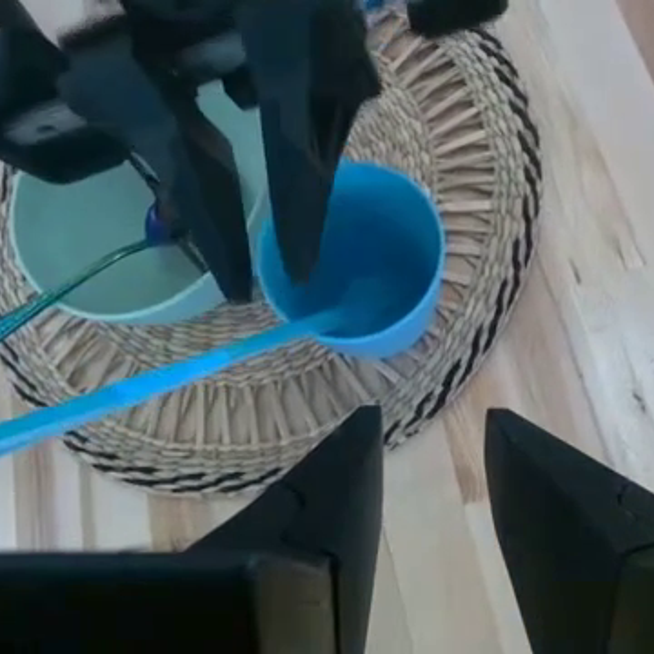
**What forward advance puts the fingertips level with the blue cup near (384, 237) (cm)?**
Something like 19.1 cm.

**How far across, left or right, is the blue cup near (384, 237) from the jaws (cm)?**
Just about 0.9 cm to the left.

